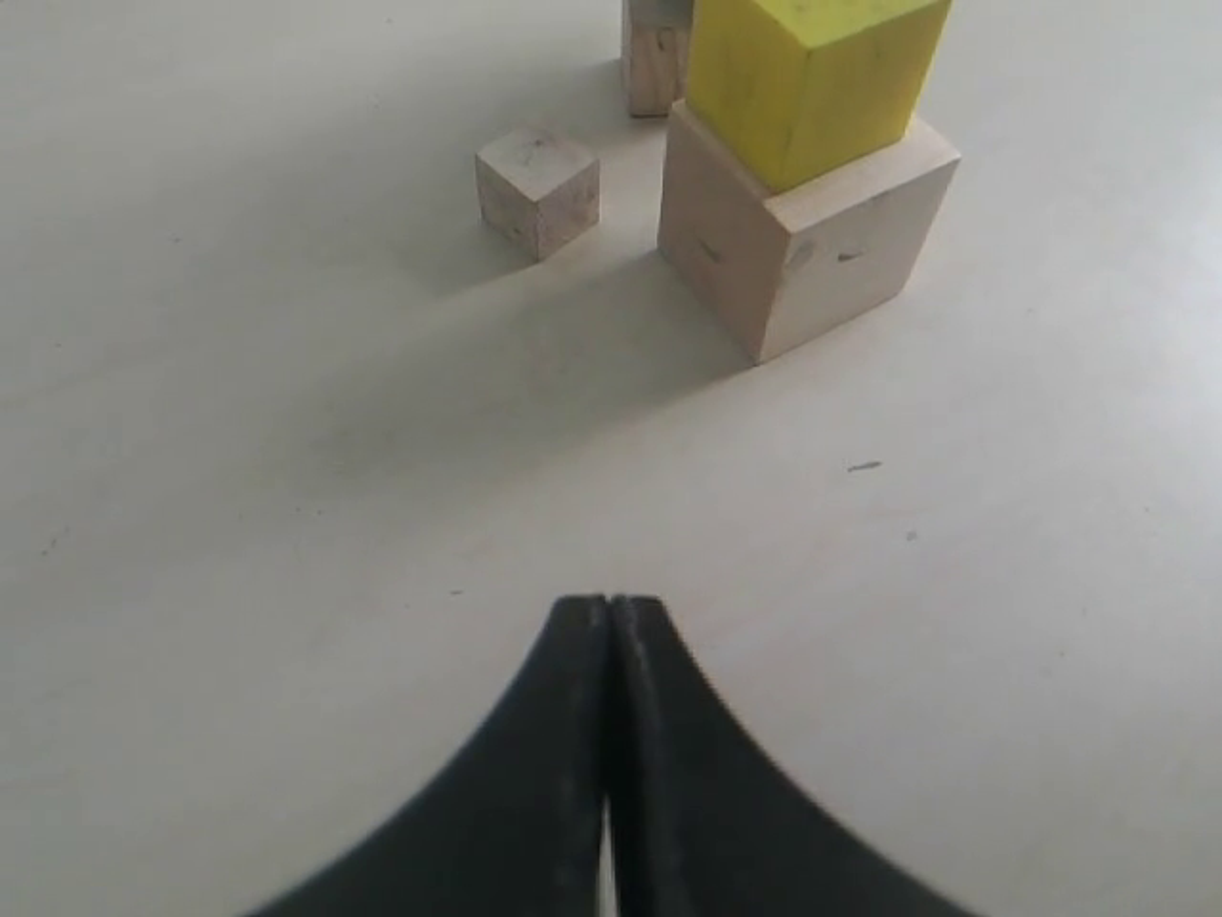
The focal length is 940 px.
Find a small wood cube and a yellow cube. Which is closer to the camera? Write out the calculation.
Small wood cube: pixel (537, 180), depth ~ 40.3 cm
Yellow cube: pixel (808, 85), depth ~ 30.3 cm
Comparison: 30.3 < 40.3
Closer: yellow cube
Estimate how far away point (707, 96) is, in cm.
35.2
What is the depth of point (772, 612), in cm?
33.9
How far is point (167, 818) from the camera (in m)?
0.300
